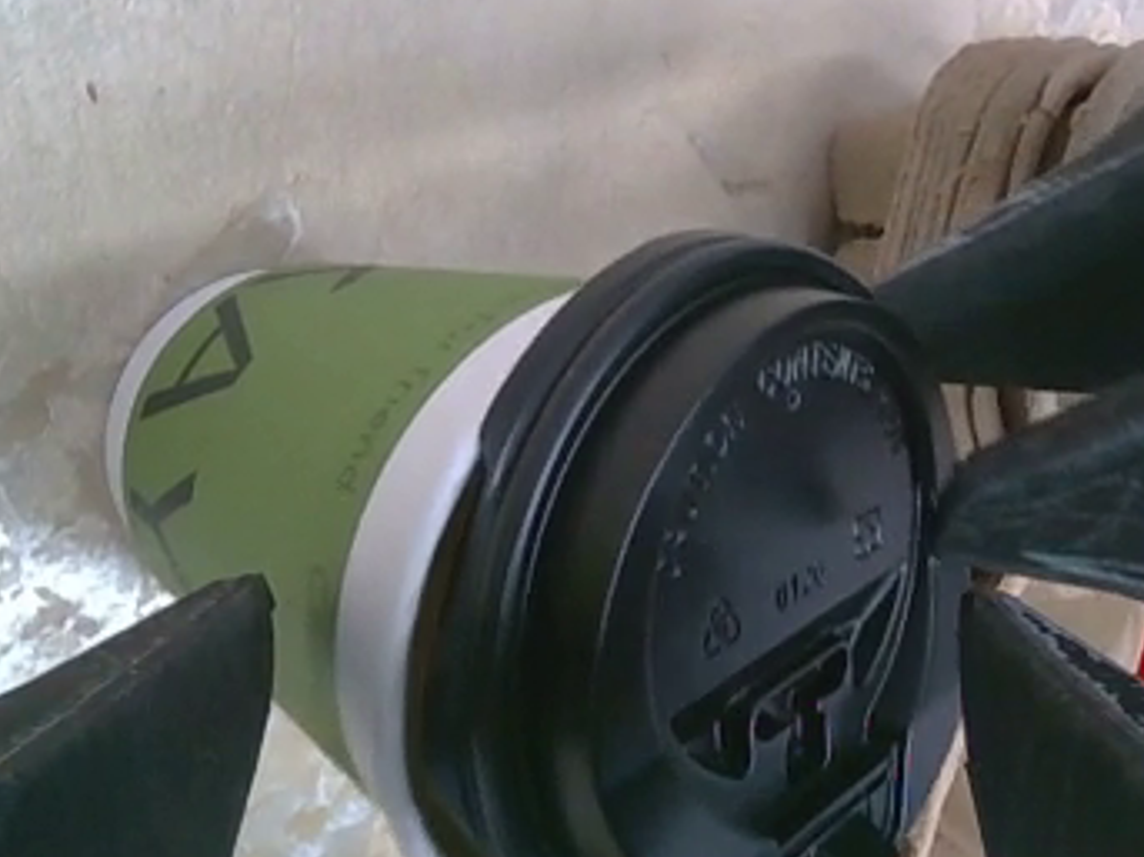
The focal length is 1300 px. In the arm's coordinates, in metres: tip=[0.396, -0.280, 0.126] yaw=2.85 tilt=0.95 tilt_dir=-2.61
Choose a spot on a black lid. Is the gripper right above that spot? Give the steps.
Black lid: pixel (695, 678)
Spot straight below the gripper: (610, 605)
Gap right in the image ≈ -0.001 m
Gap up in the image ≈ -0.003 m
Image right, in the arm's axes = (cos(yaw), sin(yaw)) = (cos(2.85), sin(2.85)) = (-0.958, 0.287)
Image up, in the arm's axes = (-sin(yaw), cos(yaw)) = (-0.287, -0.958)
Move = gap right · image right + gap up · image up = -0.001 · (-0.958, 0.287) + (-0.003) · (-0.287, -0.958) = (0.002, 0.003) m
Goal = tip + move = (0.396, -0.280) + (0.002, 0.003) = (0.398, -0.277) m
Length of the move = √(0.002² + 0.003²) = 0.004 m
Lined up (within 0.02 m)? 0.004 < 0.02, so yes
